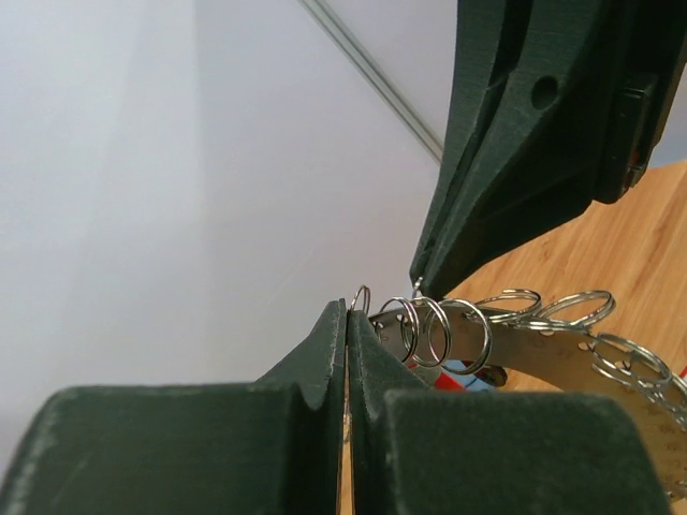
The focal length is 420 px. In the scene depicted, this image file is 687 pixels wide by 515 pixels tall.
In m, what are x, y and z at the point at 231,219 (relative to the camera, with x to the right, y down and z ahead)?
(-0.219, -0.077, 0.773)

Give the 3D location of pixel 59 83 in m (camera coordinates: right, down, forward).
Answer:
(-0.473, -0.290, 0.674)

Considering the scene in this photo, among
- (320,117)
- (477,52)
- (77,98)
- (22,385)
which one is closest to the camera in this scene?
(477,52)

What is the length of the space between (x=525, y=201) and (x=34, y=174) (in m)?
0.750

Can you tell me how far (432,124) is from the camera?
0.943 m

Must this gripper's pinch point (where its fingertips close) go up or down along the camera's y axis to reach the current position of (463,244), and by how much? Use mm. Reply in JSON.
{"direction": "up", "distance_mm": 25}

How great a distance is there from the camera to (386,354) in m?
0.096

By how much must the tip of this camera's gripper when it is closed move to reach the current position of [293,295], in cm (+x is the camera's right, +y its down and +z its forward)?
(-10.8, 4.7, 66.1)

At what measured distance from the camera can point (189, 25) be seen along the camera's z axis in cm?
77.1

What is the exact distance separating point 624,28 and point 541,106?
3.0 centimetres

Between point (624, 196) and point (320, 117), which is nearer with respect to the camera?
point (624, 196)

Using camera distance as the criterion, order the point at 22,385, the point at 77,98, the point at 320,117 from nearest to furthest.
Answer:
the point at 22,385, the point at 77,98, the point at 320,117

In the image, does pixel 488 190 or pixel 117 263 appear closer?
pixel 488 190

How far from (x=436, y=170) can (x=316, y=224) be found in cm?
33.8

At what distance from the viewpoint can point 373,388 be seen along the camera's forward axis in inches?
2.95

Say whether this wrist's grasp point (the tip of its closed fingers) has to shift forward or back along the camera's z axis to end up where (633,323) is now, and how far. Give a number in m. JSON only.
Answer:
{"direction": "forward", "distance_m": 0.322}

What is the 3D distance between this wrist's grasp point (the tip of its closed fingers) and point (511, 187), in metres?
0.074

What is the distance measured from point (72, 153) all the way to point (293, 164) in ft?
1.232

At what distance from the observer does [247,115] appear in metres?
0.803

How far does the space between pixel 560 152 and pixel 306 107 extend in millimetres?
773

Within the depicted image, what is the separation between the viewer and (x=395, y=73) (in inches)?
35.07

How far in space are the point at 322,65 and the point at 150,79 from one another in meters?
0.342

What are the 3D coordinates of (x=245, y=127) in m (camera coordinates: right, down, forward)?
(-0.200, -0.257, 0.799)

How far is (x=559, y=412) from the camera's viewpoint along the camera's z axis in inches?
1.31

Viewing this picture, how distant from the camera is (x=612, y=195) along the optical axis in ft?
0.540

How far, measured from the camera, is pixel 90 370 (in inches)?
25.80

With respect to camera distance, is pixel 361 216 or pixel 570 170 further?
pixel 361 216
